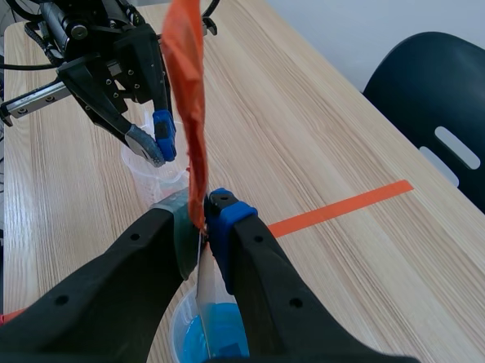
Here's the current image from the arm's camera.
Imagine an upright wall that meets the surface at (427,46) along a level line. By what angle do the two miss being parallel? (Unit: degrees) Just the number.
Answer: 37
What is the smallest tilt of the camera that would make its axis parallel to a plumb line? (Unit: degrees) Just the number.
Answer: 39
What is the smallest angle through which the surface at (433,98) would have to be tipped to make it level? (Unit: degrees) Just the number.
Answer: 75
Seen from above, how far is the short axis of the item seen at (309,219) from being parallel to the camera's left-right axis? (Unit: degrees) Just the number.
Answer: 64
